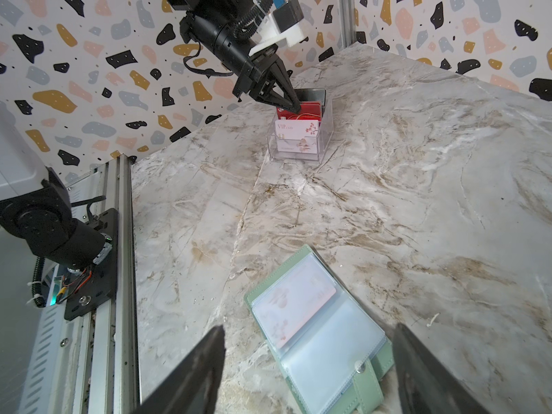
What's the sideways correction so the jaws line up with the red cards at (310, 109)? Give it in mm. Positive means right.
+9
Could you tell me how far to the left or right the white-pink card at (297, 299) is from the fingers? Give it in mm. Use signs: + is right.
-11
fingers -> the snap strap at (364, 380): lateral, vertical, depth? Give it in mm. Positive means right and up and forward.
+52, -139, +58
tcp to the red cards at (310, 109) along the approach axis, how far
Give it in mm.
385
Along the line the hand is pointing, how far ahead of the fingertips does the white-pink card at (297, 299) lie? Give it in mm.
134
